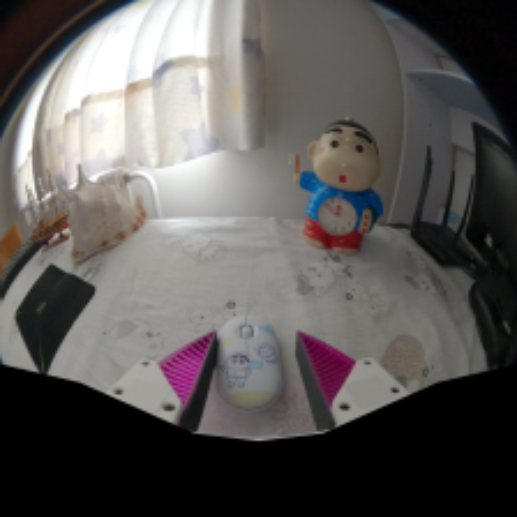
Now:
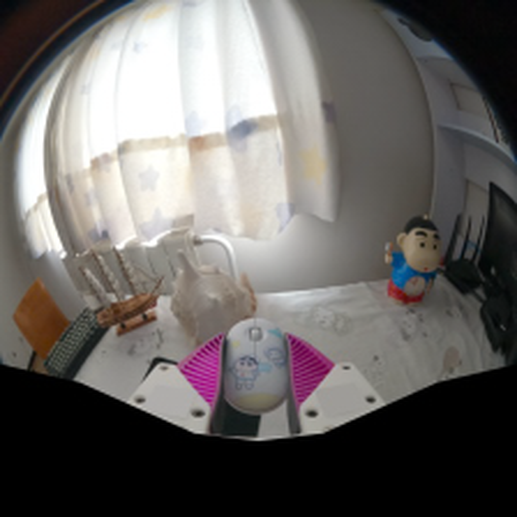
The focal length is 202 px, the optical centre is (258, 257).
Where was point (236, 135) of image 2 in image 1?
[157, 74]
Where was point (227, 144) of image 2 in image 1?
[152, 84]
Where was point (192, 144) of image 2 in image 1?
[127, 89]
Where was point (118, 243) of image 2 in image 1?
[72, 183]
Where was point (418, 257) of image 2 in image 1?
[330, 162]
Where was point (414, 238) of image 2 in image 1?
[324, 139]
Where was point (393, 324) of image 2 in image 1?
[290, 266]
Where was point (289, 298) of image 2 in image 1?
[174, 223]
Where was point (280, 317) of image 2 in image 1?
[152, 238]
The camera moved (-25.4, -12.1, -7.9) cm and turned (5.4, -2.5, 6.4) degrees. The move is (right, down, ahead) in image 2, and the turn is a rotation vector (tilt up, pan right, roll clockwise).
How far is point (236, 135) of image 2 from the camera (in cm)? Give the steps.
Match in image 1: (157, 74)
Lens distortion: too large to triangulate
Depth by eye ≈ 43.5 cm
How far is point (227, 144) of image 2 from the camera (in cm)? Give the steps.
Match in image 1: (152, 84)
Lens distortion: too large to triangulate
Depth by eye ≈ 46.9 cm
